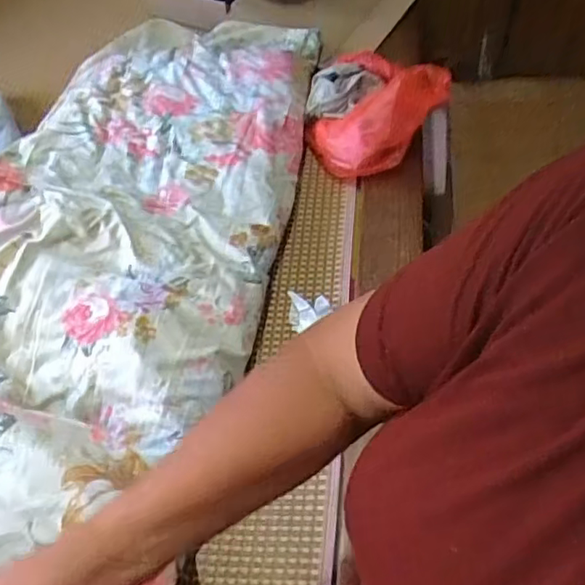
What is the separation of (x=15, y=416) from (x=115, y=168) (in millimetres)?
456

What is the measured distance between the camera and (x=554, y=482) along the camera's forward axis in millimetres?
224

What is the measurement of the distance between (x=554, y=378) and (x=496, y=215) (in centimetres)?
9.4

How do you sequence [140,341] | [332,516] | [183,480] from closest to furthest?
[183,480] → [332,516] → [140,341]

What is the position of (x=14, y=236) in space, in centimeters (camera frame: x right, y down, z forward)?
(-40.1, -8.1, 84.1)

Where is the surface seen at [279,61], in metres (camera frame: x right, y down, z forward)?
(-0.025, -0.460, 1.157)

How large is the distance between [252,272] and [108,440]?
1.014ft

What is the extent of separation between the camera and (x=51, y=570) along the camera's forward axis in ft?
1.18

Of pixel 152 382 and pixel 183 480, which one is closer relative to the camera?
pixel 183 480

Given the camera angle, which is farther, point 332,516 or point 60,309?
point 60,309

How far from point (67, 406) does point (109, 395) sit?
6.2 centimetres

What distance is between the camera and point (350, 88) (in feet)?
3.49

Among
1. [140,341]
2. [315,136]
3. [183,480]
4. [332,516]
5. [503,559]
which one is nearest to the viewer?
[503,559]

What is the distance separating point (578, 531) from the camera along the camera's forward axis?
0.21 meters

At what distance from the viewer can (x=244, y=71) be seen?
3.685 feet

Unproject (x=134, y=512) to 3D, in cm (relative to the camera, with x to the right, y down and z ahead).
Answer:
(-10.2, 14.3, 37.8)

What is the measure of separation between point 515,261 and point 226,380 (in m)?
0.57

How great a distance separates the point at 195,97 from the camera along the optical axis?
3.488ft

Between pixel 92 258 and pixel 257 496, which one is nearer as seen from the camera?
pixel 257 496

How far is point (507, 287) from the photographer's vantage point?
0.27m

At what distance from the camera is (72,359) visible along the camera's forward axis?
769mm

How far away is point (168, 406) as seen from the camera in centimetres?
72.2

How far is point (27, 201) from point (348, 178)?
0.52m
